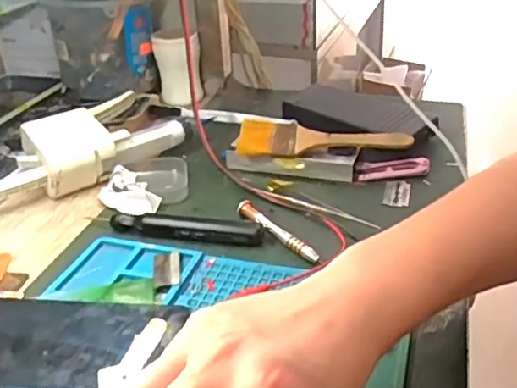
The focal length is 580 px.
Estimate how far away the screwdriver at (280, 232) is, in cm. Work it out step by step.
Edges: (238, 203), (319, 263)
Actual size across the line of sight ≈ 8.0 cm
Size in pixels = √((319 - 238)² + (263 - 203)²) = 101 px
Distance = focal length × actual size / size in pixels = 580 × 8.0 / 101 = 45.9 cm
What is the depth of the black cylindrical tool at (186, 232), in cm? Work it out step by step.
Edges: (109, 222), (264, 235)
Actual size across the line of sight ≈ 12.4 cm
Size in pixels = √((264 - 109)² + (235 - 222)²) = 156 px
Distance = focal length × actual size / size in pixels = 580 × 12.4 / 156 = 46.1 cm
